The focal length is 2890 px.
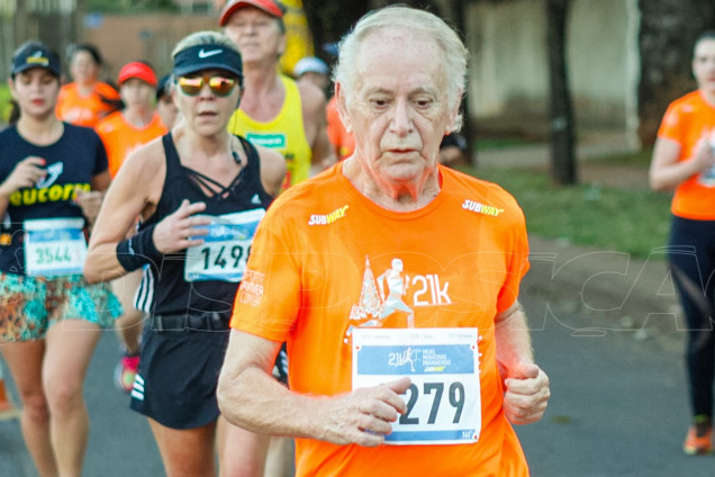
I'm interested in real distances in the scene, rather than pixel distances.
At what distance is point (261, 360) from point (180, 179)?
11.0ft

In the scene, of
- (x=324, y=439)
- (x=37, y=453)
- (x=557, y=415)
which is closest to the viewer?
(x=324, y=439)

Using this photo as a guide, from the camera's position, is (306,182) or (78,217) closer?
(306,182)

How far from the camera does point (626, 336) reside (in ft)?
65.0

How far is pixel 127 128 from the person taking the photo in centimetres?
1837

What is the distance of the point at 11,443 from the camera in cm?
1475

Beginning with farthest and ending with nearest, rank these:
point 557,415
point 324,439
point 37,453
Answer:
point 557,415
point 37,453
point 324,439

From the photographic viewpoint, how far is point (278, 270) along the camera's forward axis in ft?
18.9

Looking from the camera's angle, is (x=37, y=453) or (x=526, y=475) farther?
(x=37, y=453)

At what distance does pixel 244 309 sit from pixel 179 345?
3264mm

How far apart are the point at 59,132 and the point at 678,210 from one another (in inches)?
139

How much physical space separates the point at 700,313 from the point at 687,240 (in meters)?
0.37

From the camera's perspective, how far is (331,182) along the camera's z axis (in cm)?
595

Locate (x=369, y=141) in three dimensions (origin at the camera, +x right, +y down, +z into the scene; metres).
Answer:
(0.02, -0.20, 5.82)

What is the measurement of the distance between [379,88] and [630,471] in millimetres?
7591

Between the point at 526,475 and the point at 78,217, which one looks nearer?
the point at 526,475

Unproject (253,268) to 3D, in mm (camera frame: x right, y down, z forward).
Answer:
(-210, 60, 5840)

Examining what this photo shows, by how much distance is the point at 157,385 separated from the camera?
9016mm

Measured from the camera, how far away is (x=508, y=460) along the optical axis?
6170 millimetres

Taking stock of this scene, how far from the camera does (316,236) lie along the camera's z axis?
5.81 metres

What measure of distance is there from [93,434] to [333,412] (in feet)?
30.8

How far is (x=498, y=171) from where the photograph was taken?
40561mm

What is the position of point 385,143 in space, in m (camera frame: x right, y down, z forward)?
(0.05, -0.19, 5.76)
